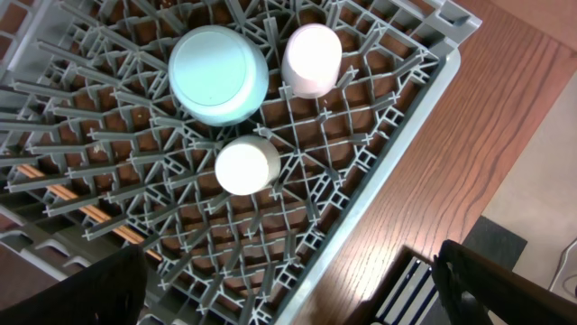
[INFO] the light-blue bowl @ <217, 63> distance from fingertips (centimetres): 27.4
